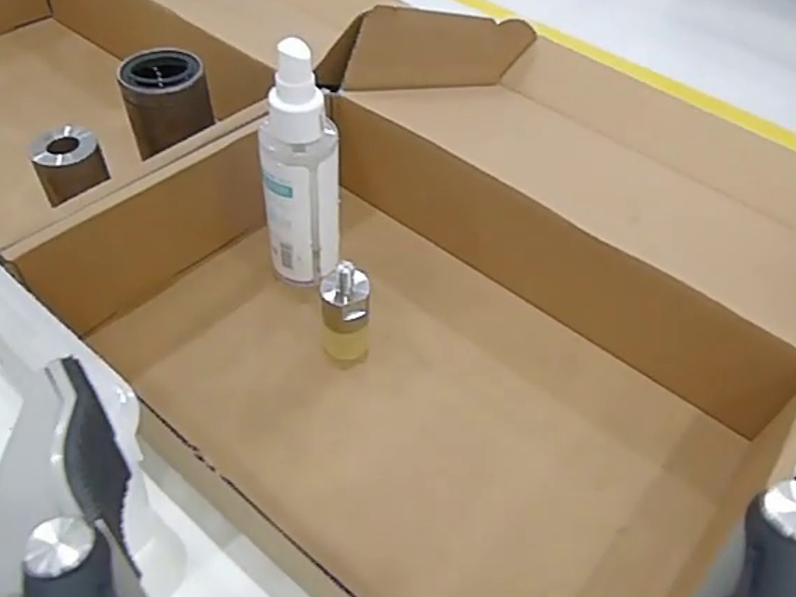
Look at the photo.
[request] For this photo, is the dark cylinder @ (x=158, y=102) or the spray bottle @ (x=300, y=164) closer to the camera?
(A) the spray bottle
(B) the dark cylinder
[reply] (A)
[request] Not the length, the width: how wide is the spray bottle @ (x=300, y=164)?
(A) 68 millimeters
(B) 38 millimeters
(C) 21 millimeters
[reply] (B)
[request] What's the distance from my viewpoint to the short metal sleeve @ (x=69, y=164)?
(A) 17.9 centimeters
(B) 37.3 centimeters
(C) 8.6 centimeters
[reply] (B)
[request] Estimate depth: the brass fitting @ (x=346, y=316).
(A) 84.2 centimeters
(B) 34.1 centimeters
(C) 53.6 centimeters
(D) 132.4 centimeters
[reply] (B)
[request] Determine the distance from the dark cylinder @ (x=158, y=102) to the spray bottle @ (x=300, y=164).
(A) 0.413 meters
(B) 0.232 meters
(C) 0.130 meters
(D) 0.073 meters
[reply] (C)
